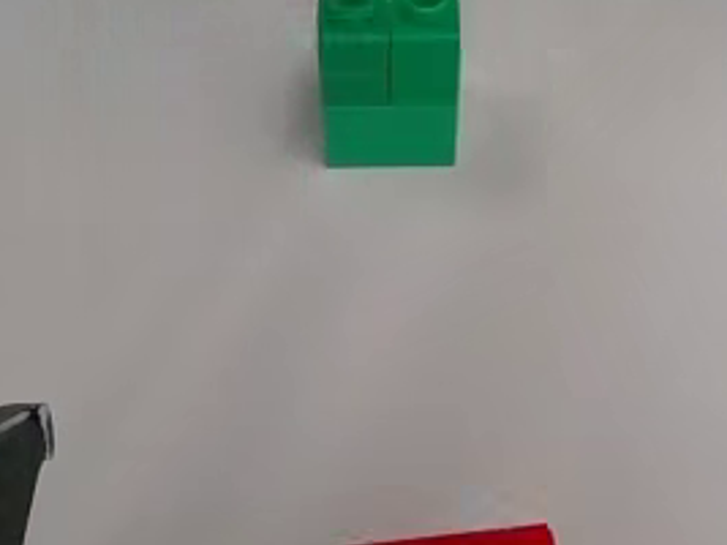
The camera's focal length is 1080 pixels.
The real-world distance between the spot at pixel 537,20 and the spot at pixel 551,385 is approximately 117 mm.
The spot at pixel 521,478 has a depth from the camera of 196 mm.
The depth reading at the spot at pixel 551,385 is 211 mm.
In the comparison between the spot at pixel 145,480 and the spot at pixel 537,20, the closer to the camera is the spot at pixel 145,480.
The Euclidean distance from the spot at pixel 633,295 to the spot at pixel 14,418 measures 159 mm.
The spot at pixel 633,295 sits 226 mm from the camera.
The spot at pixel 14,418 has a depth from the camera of 93 mm.
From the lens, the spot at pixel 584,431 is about 203 mm away.
